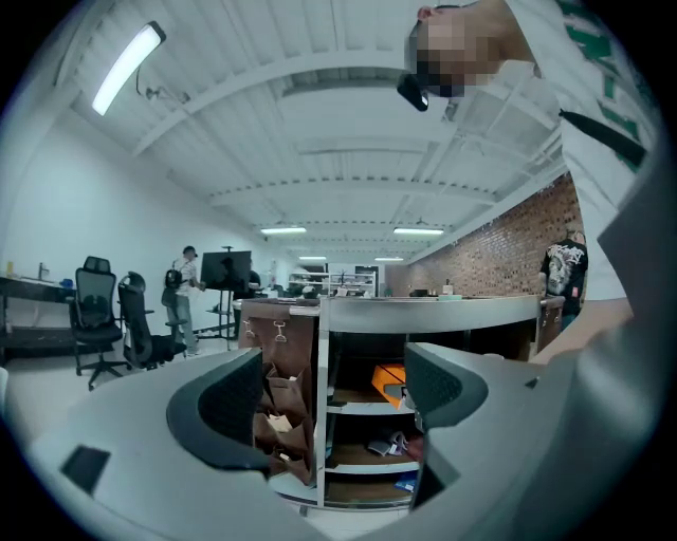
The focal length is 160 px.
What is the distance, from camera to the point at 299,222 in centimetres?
437.1

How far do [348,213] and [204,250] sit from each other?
3387 mm

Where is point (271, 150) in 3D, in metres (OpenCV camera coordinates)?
(-0.880, -1.605, 1.792)

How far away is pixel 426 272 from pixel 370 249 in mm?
2291

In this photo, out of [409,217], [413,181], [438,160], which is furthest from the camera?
[409,217]

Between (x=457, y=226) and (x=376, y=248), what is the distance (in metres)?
2.419

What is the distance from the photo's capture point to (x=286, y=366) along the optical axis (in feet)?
1.342

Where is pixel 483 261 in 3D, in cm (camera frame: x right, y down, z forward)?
(311.1, -13.5, 263.6)

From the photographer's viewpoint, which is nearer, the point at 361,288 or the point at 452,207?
the point at 452,207

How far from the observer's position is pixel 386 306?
1.228ft

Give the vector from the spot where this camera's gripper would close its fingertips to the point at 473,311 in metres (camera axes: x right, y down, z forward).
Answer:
(0.364, 0.064, 0.234)

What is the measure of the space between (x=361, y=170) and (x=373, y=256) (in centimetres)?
301.7

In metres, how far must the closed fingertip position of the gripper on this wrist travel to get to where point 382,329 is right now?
0.296

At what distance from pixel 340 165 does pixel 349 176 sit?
324 millimetres

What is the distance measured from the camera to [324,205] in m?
3.410

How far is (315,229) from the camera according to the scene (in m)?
4.418

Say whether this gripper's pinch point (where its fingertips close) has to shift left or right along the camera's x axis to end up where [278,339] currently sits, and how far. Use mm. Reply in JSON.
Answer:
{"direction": "left", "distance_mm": 171}

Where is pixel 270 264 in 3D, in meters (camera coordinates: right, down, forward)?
(-2.153, -0.107, 4.994)

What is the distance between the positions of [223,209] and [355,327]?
13.869 feet

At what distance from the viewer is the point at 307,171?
90.38 inches

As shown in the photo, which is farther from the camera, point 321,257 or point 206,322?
point 321,257

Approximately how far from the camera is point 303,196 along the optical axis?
9.906ft

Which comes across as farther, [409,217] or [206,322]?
[409,217]

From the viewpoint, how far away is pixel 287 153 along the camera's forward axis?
1.883m

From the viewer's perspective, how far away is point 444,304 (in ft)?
1.172

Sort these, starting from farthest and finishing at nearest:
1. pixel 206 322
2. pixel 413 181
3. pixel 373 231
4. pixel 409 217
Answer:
pixel 373 231
pixel 409 217
pixel 206 322
pixel 413 181

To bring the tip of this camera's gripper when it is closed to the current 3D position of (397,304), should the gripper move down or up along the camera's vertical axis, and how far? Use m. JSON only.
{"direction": "down", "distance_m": 0.038}
